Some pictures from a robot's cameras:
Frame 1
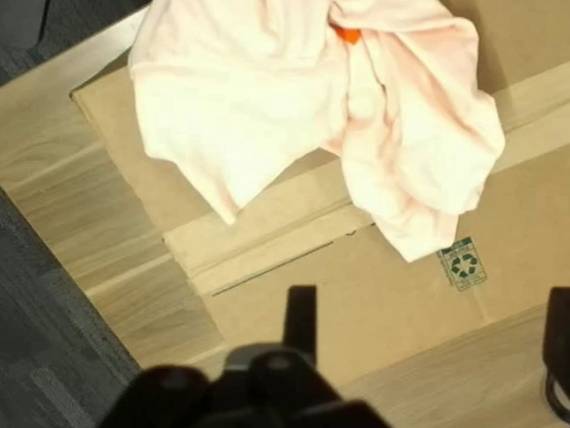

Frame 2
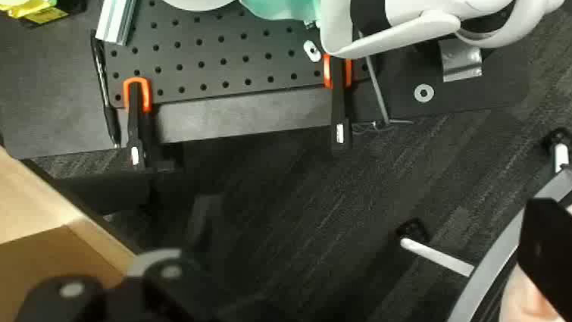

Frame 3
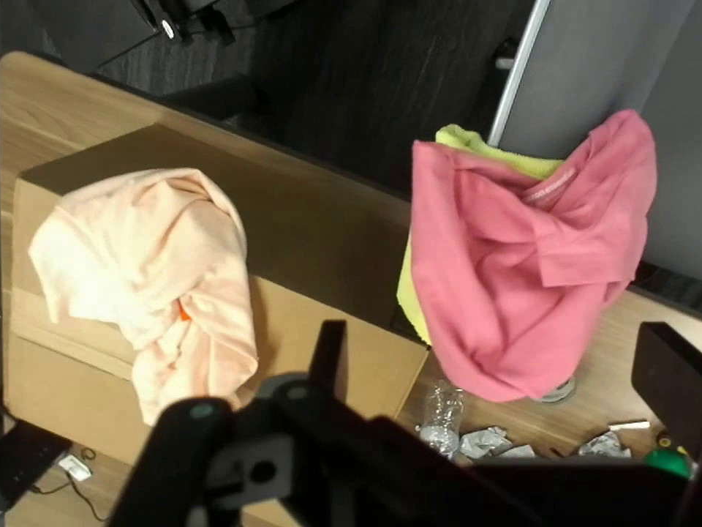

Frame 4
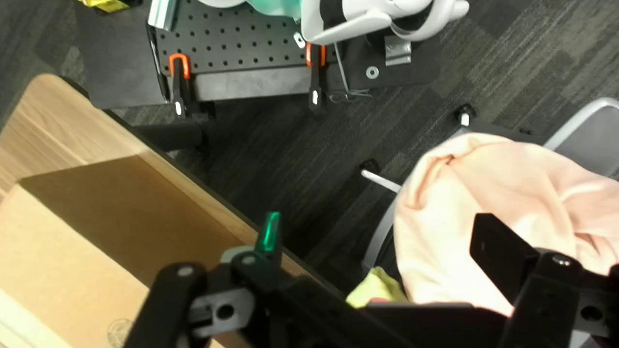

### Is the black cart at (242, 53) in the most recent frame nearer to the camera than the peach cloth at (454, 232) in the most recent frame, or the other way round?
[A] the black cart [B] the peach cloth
B

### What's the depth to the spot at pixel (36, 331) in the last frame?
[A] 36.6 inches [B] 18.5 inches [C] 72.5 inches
B

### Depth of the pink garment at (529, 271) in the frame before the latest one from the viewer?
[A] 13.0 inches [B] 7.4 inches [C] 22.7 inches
A

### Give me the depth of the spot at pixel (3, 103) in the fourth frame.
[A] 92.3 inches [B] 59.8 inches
B

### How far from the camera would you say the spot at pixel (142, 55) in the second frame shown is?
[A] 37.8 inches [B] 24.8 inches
B

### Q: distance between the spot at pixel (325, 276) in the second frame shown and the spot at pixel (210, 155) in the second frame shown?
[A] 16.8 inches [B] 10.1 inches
A

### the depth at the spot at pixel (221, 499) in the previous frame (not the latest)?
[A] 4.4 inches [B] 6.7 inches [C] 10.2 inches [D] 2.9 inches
A

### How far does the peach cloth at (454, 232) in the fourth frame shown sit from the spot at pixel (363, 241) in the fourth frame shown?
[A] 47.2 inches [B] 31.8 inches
A

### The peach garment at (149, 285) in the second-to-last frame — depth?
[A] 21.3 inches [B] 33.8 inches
A

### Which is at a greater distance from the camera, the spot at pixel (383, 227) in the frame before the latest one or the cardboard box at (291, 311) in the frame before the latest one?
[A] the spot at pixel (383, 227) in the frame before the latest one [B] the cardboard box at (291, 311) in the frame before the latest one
A

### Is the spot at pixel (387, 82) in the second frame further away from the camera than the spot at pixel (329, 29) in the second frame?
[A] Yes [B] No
A

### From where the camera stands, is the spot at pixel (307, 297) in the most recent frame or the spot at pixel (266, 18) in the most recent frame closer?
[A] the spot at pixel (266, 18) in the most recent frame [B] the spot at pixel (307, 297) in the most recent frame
B

